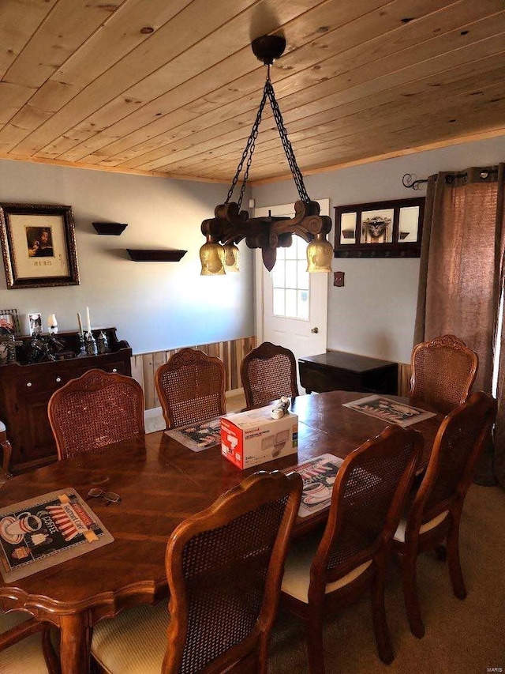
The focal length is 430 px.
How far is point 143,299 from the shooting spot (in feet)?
13.5

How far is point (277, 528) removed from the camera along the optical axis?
1218 mm

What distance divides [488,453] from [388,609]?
65.4 inches

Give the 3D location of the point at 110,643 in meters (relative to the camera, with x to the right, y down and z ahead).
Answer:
(-0.43, 0.92, 1.31)

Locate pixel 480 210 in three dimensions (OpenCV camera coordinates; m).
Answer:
(1.54, -0.85, 2.93)

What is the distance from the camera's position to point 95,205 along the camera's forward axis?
3736mm

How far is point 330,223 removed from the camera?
177 centimetres

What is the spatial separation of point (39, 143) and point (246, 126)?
1.47m

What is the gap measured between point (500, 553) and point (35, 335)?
3.44 meters

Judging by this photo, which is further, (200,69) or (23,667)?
(200,69)

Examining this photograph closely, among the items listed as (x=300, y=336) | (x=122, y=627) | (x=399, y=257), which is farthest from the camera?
(x=300, y=336)

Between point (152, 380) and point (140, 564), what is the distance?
123 inches

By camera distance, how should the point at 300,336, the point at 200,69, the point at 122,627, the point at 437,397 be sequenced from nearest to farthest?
the point at 122,627
the point at 200,69
the point at 437,397
the point at 300,336

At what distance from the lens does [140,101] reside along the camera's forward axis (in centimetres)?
213

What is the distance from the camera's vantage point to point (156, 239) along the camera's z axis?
4129mm

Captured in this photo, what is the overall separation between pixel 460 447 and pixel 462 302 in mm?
1663

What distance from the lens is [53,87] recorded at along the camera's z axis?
193cm

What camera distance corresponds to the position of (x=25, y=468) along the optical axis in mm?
3268

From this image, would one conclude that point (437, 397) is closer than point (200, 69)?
No

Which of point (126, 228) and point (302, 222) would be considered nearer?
point (302, 222)

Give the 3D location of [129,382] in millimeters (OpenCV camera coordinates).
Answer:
(-636, 232, 2229)

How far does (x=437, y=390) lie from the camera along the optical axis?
270 centimetres

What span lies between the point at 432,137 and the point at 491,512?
248 centimetres
